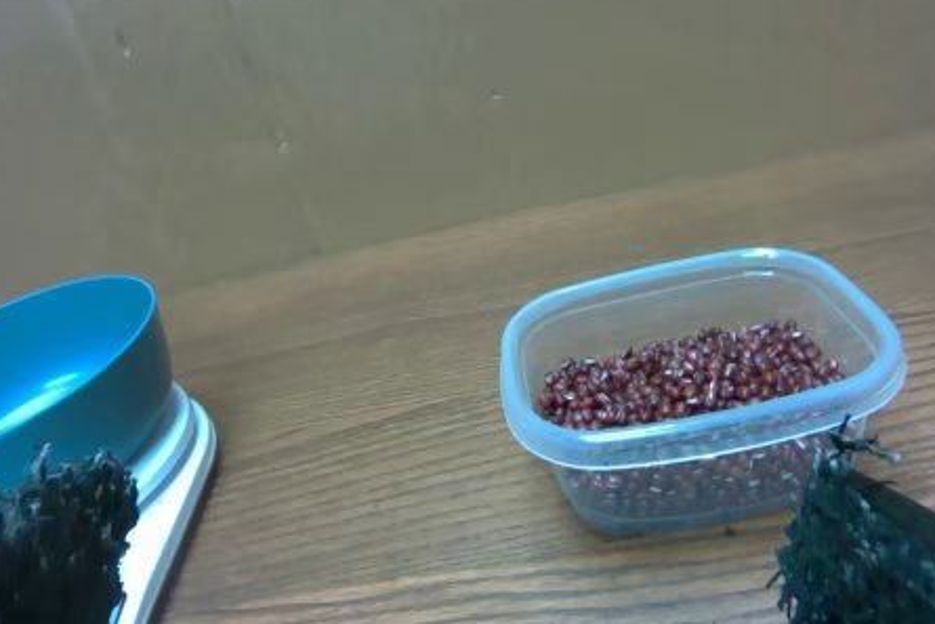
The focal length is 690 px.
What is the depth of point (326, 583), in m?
0.31
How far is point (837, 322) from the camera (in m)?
0.30
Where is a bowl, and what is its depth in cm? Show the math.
Location: (713, 467)
Endpoints: (513, 433), (900, 345)
Size in pixels = √((900 − 513)² + (433 − 345)²) = 397 px
Real size ≈ 15.1 cm
Depth = focal length × real size ÷ size in pixels = 690 × 15.1 ÷ 397 = 26.2 cm
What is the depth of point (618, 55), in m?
0.57
